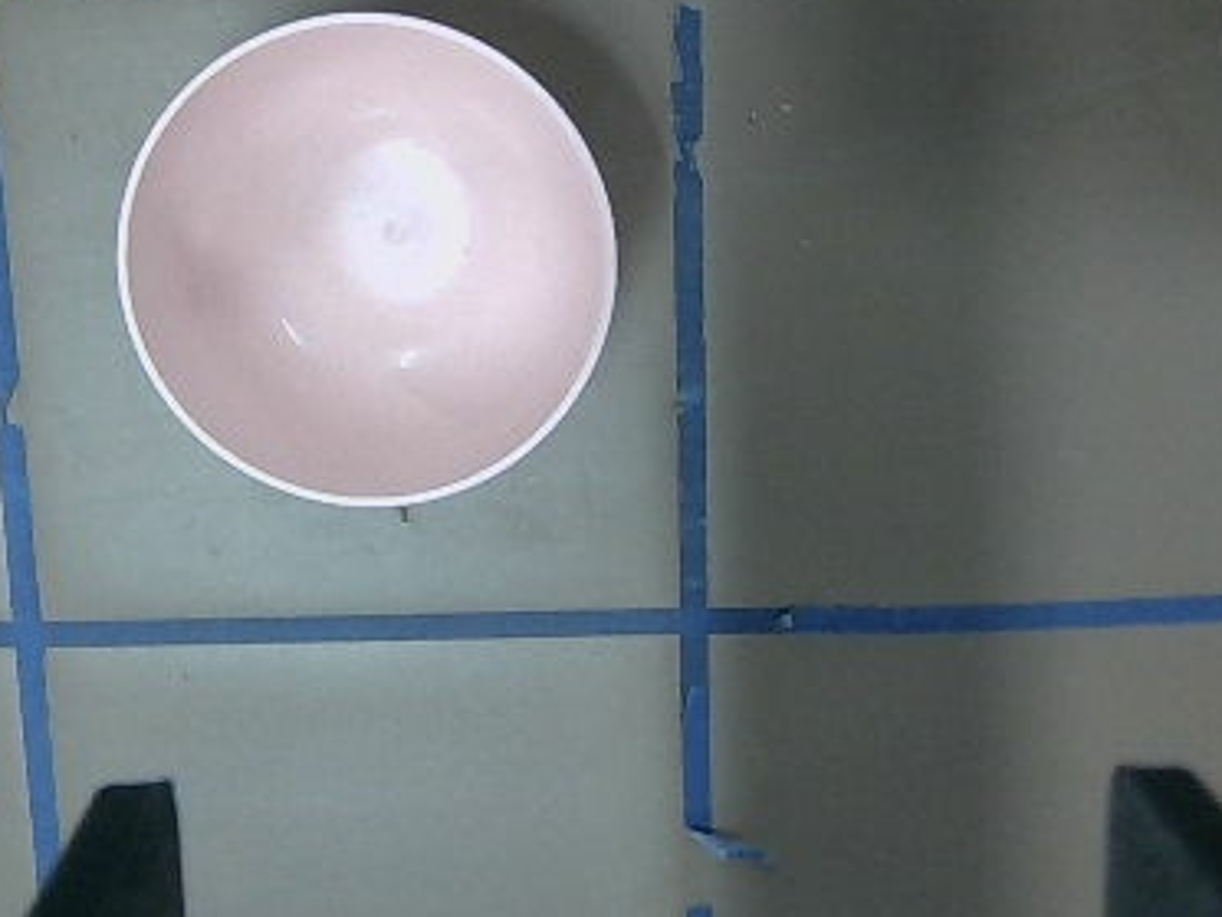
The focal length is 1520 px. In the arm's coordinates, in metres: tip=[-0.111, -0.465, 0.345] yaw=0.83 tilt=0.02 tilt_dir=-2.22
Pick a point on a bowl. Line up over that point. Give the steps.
Bowl: pixel (362, 215)
Spot straight below the gripper: (588, 345)
Gap right in the image: about -0.075 m
Gap up in the image: about 0.036 m
Image right, in the arm's axes = (cos(yaw), sin(yaw)) = (cos(0.83), sin(0.83)) = (0.675, 0.738)
Image up, in the arm's axes = (-sin(yaw), cos(yaw)) = (-0.738, 0.675)
Move = gap right * image right + gap up * image up = -0.075 * (0.675, 0.738) + 0.036 * (-0.738, 0.675) = (-0.077, -0.031) m
Goal = tip + move = (-0.111, -0.465) + (-0.077, -0.031) = (-0.188, -0.496) m
Length of the move = sqrt((-0.077)^2 + (-0.031)^2) = 0.083 m
Lined up before the move (within 0.02 m)? 0.083 >= 0.02, so no
